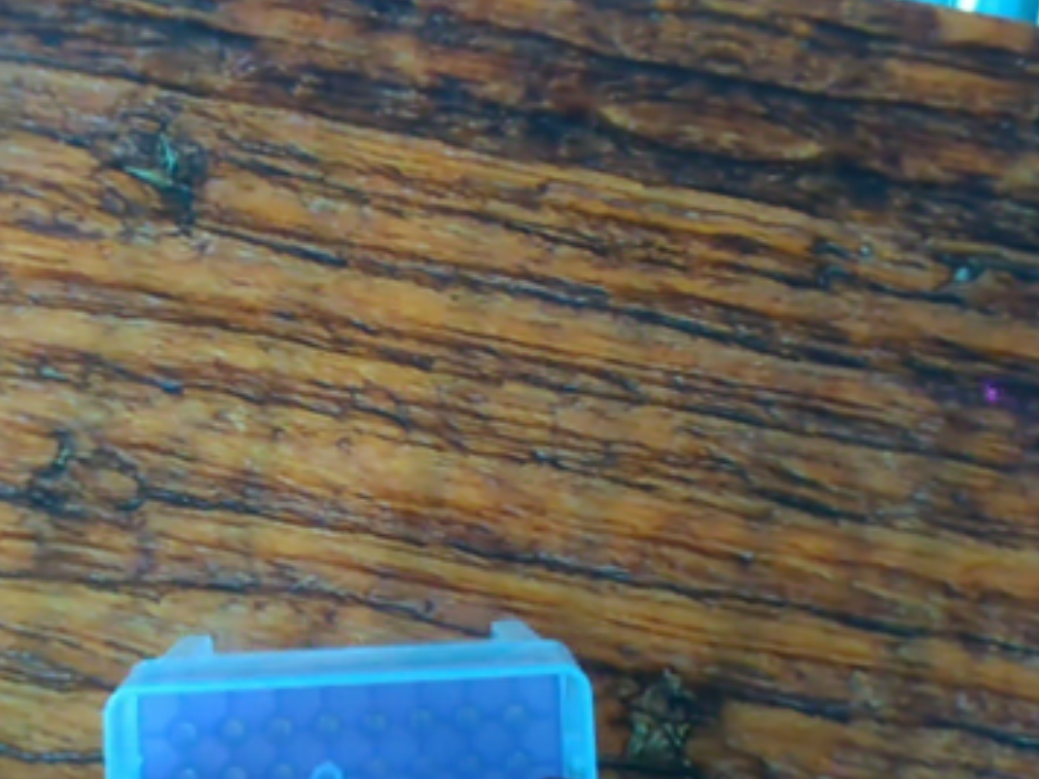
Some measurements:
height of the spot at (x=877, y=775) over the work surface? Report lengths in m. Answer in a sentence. Its height is 0.000 metres.
